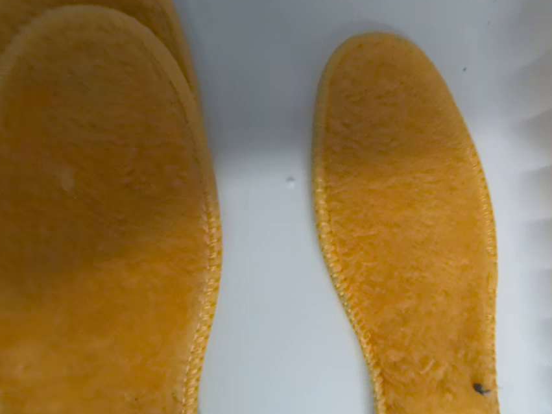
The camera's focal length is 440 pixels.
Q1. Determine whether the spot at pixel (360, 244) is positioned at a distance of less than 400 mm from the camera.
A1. Yes.

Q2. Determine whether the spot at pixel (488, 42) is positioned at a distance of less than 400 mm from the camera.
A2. Yes.

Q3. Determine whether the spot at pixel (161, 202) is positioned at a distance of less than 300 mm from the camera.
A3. Yes.

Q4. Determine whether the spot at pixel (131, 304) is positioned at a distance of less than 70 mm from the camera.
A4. No.

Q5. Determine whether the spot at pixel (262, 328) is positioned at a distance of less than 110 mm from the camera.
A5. No.

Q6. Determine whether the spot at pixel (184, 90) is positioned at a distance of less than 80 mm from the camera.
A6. No.

